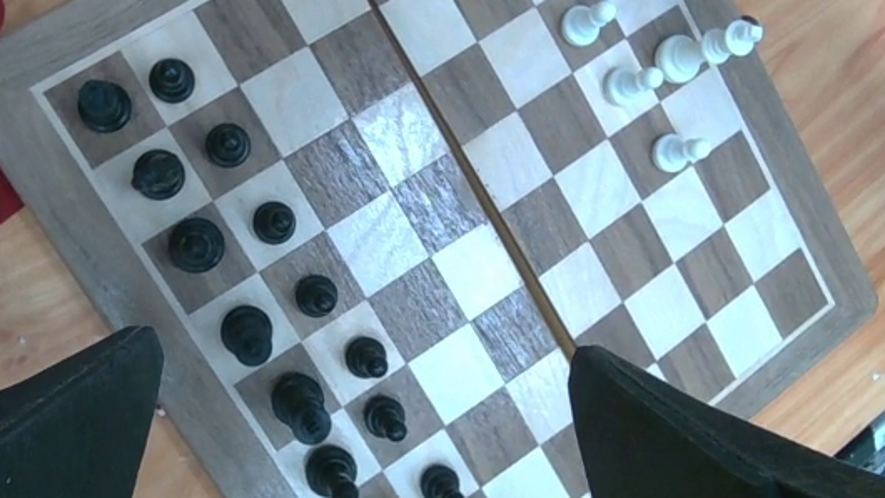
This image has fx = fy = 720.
Q1. Depth to the chessboard at column 319, row 152, please. Report lengths in centimetres.
A1. 27

Q2. Determine if the chessboard at column 319, row 152 is positioned left of the end effector. Return a boolean.
A2. true

